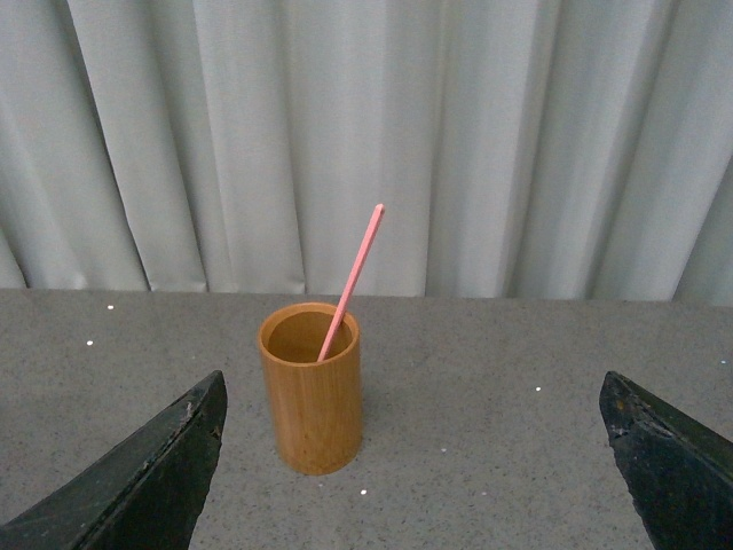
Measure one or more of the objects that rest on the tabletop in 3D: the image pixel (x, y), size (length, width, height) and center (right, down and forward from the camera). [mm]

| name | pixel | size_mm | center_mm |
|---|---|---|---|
| brown cup | [316, 407] | [79, 79, 128] | [-45, 103, 396] |

